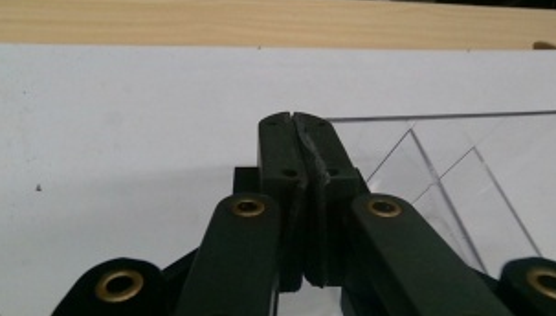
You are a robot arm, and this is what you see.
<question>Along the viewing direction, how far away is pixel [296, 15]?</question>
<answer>36.7 cm</answer>
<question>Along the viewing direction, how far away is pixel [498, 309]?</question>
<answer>5.4 cm</answer>
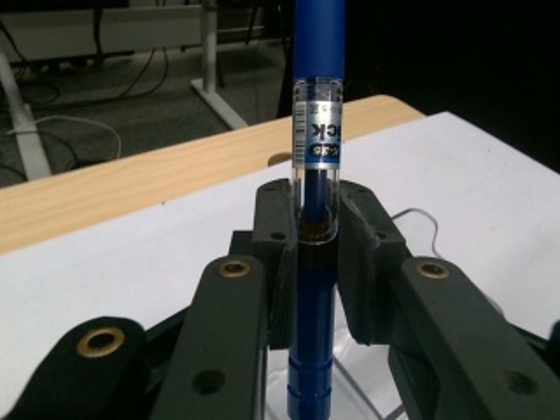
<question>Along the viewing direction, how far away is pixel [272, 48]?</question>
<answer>226.1 cm</answer>
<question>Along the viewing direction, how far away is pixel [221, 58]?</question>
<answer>205.7 cm</answer>
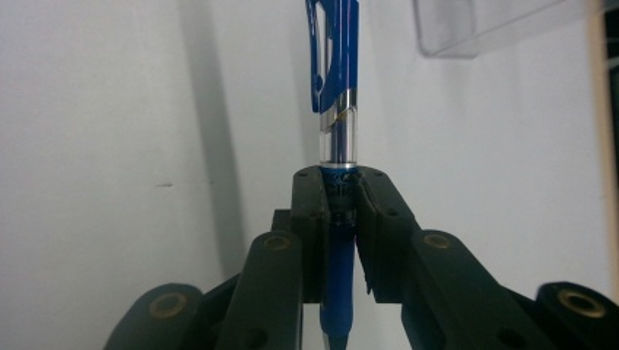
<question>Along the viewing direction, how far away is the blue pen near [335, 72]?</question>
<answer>8.0 cm</answer>
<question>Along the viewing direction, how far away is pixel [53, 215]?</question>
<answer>11.3 cm</answer>
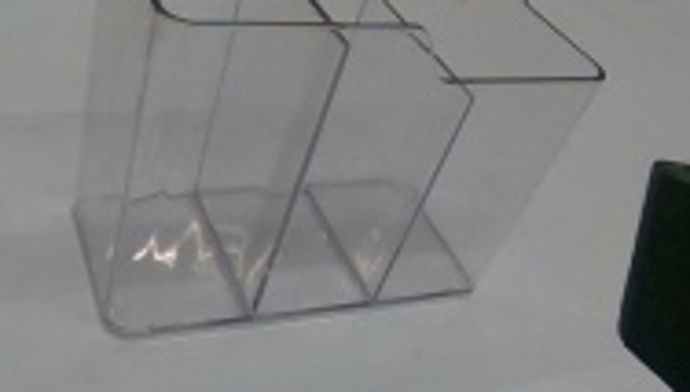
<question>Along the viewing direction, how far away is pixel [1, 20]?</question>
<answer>32.2 cm</answer>
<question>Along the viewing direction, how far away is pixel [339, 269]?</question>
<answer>23.8 cm</answer>
